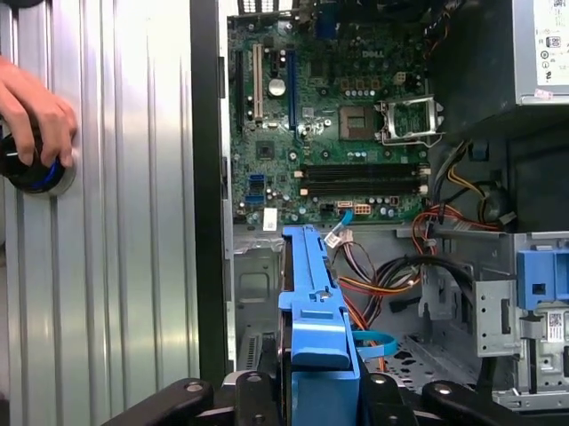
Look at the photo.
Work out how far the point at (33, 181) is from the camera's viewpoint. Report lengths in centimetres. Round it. 38 centimetres
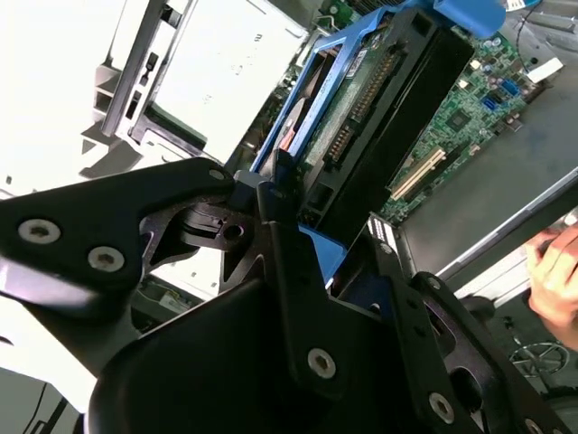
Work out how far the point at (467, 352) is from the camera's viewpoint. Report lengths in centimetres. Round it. 10 centimetres
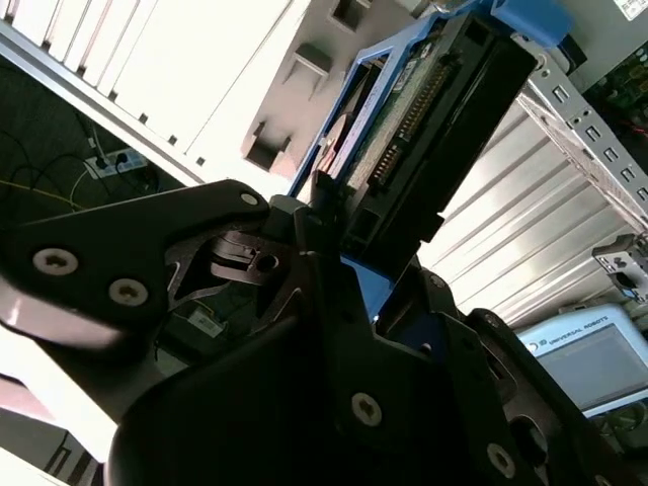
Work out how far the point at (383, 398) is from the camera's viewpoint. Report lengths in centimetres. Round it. 7 centimetres
